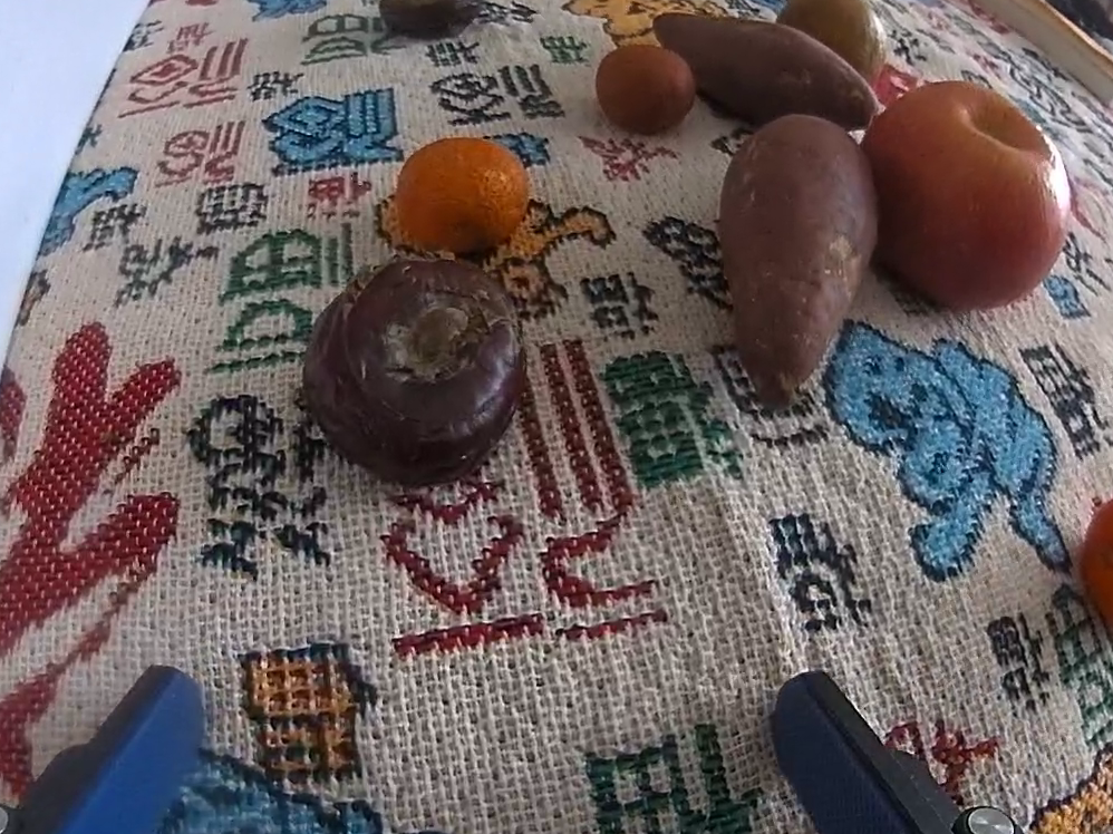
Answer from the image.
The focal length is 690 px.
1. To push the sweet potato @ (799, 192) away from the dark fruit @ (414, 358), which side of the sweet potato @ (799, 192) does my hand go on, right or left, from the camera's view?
left
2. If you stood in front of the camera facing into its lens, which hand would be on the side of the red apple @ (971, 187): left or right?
left
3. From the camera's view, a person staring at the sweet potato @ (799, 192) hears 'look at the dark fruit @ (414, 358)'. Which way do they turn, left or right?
left
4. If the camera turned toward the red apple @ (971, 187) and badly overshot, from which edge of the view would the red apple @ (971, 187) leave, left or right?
left
